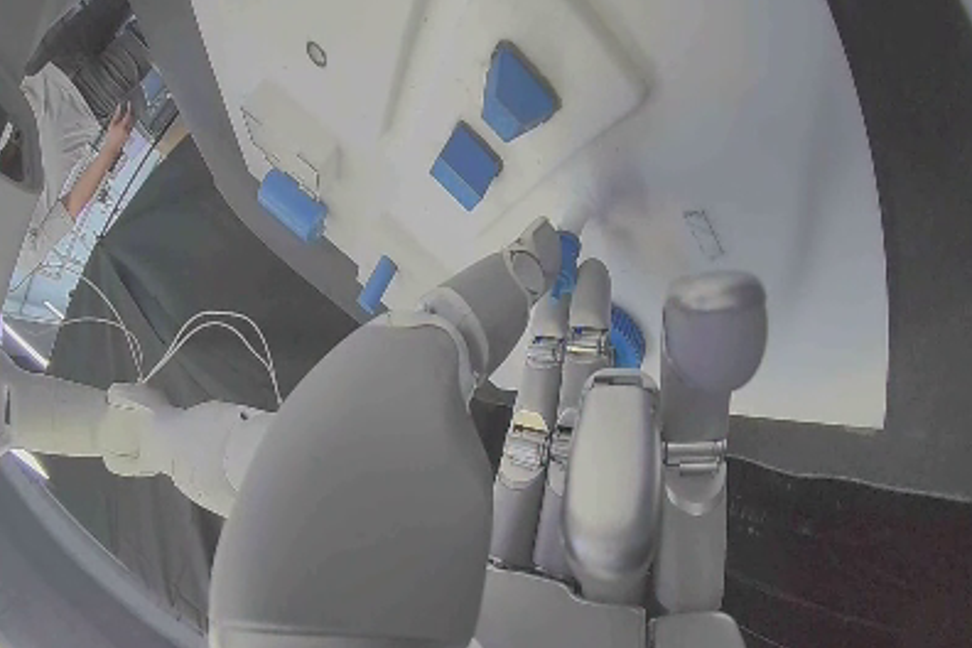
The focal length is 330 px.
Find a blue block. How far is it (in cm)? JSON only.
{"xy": [519, 96], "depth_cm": 8.5}
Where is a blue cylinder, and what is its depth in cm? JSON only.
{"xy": [371, 298], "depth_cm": 26.7}
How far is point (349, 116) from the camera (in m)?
0.15
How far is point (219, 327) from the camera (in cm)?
103.9
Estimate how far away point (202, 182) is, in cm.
95.9
